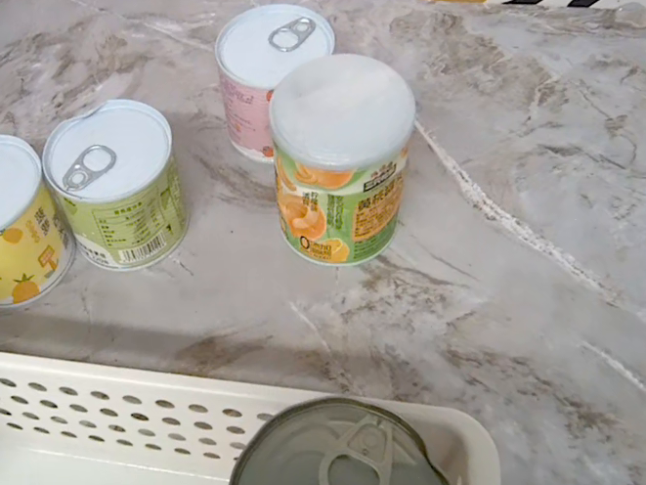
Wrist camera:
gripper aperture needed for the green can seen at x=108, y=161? 6.7 centimetres
